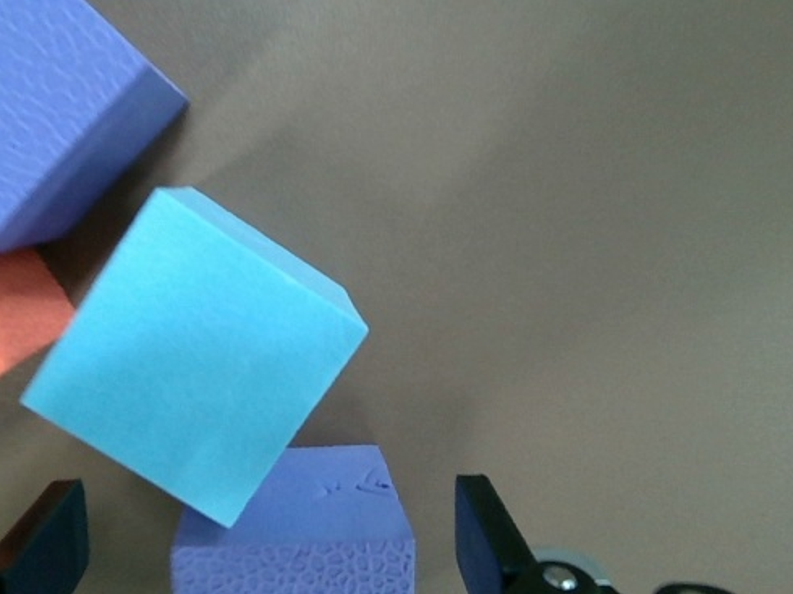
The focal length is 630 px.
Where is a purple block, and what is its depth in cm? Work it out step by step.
Pixel: (311, 568)
Edges: (173, 545), (413, 545)
Span in the image = 413 - 173 = 240 px
Actual span: about 5.7 cm
Distance = focal length * actual span / span in the image = 630 * 5.7 / 240 = 15.0 cm
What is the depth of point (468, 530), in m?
0.135
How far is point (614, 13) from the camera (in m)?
0.199
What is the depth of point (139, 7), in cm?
19.0
